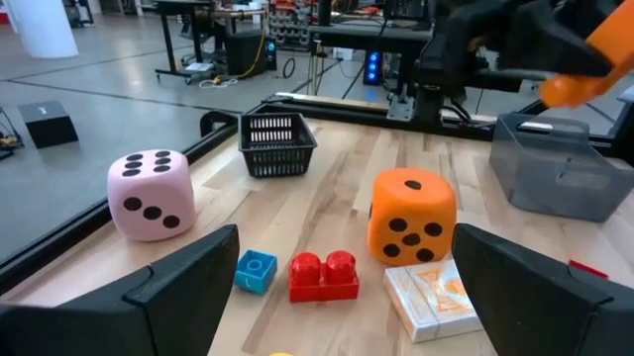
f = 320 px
Q: Pulling a blind down over this picture from the top, which disappears first: the small blue brick @ x=256, y=270 or the pink die @ x=151, y=192?
A: the pink die
Q: To guide a person at the camera from the pink die @ x=151, y=192 to the small blue brick @ x=256, y=270, do I say go right or left?
A: right
Q: Two claims: the small blue brick @ x=256, y=270 is to the left of the pink die @ x=151, y=192, or the small blue brick @ x=256, y=270 is to the right of the pink die @ x=151, y=192, from the camera's view. Which direction appears in the false claim: left or right?
A: left
